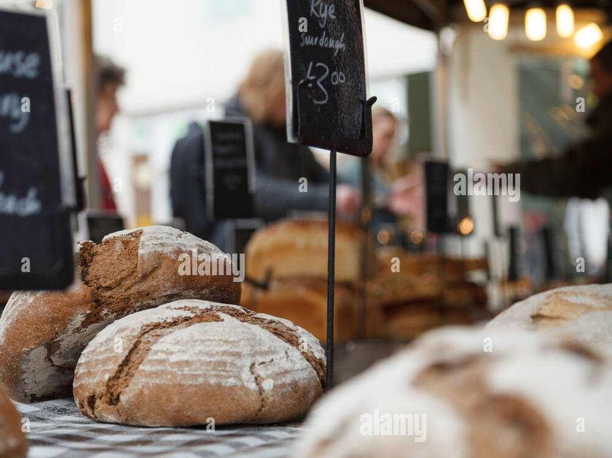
[INFO] point-to-point distance the crusty bread loaf at (198, 367)–the flour-dusted bread loaf at (100, 303): 155 millimeters
[INFO] the crusty bread loaf at (198, 367) major axis length: 217 millimeters
[INFO] est. length of the black metal sign holder at (357, 151): 281 millimeters
